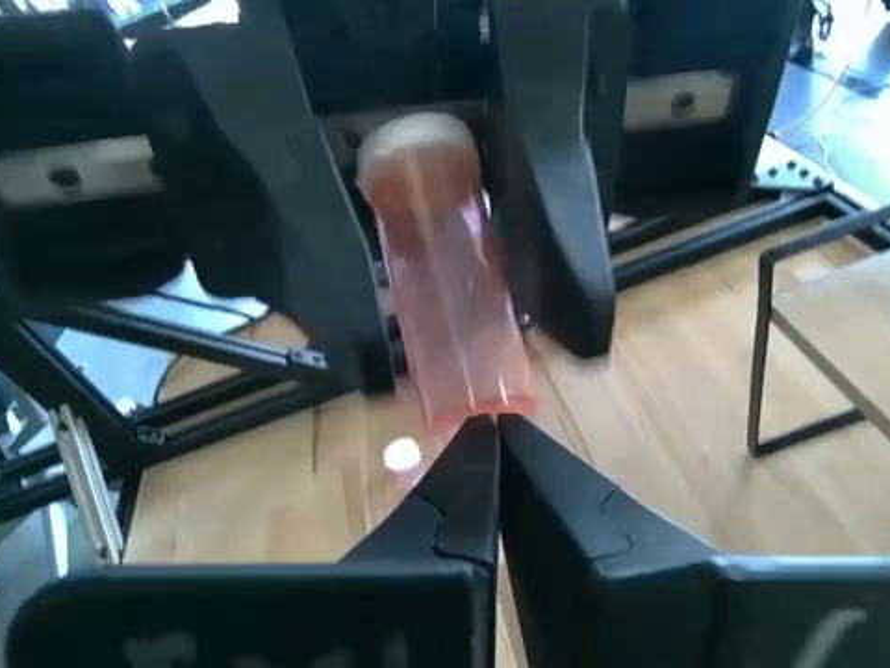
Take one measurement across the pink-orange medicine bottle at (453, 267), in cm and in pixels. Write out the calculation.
Real size ≈ 2.1 cm
Endpoints: (392, 283), (498, 257)
Size in pixels = √((498 − 392)² + (283 − 257)²) = 109 px
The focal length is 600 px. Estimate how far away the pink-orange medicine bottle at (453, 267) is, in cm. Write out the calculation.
Distance = focal length × real size ÷ size in pixels = 600 × 2.1 ÷ 109 = 11.6 cm
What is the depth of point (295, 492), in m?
0.527
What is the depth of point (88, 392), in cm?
54.4
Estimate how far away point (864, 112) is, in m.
2.105
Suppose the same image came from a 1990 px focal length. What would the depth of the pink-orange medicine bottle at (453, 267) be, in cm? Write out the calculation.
Distance = focal length × real size ÷ size in pixels = 1990 × 2.1 ÷ 109 = 38.3 cm
